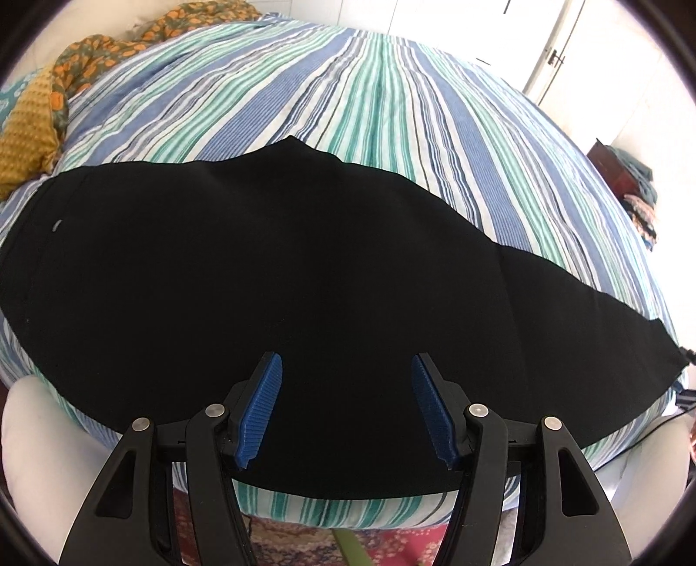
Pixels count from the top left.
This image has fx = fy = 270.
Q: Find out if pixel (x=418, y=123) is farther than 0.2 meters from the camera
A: Yes.
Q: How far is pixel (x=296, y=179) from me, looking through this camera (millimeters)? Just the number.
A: 208
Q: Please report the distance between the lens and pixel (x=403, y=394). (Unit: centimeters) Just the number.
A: 13.8
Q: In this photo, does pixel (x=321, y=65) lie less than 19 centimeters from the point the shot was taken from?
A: No.
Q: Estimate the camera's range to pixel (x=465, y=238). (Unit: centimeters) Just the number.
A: 21.1
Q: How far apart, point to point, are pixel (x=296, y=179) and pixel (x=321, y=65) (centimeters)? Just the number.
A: 44.5
